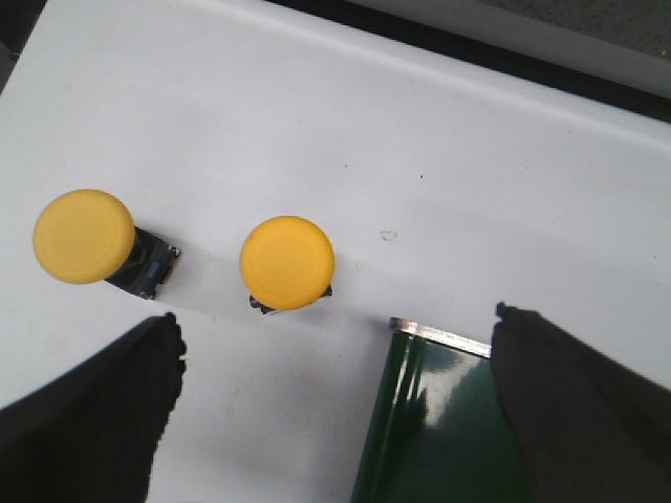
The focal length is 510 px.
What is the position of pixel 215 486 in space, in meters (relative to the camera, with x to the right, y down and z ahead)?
(-0.059, 0.126, 0.253)

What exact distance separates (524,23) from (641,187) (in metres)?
0.119

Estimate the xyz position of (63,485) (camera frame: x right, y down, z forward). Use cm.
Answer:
(-3.6, 3.4, 6.9)

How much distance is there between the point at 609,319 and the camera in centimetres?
28.5

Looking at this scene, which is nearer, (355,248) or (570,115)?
(355,248)

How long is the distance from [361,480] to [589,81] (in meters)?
0.260

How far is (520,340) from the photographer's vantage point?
0.342ft

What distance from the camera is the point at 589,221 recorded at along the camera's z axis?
297 millimetres

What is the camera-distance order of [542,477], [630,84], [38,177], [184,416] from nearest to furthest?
[542,477] < [184,416] < [38,177] < [630,84]

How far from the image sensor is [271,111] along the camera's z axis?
0.300 meters

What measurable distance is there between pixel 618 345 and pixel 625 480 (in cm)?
24.2

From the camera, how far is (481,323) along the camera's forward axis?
28.0 centimetres

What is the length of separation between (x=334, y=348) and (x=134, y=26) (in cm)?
22.1

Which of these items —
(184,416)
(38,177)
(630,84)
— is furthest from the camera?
(630,84)

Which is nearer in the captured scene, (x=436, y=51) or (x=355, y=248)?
(x=355, y=248)

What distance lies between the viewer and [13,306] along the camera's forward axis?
10.47 inches

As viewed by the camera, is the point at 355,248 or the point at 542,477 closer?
the point at 542,477

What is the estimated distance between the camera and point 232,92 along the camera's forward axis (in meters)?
0.301

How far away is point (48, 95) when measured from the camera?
29.3 centimetres

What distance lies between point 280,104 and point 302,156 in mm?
35

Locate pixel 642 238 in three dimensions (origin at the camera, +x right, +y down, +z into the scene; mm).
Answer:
(175, 6, 296)

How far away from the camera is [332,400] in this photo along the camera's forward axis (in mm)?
266

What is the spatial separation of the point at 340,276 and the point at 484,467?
0.118m
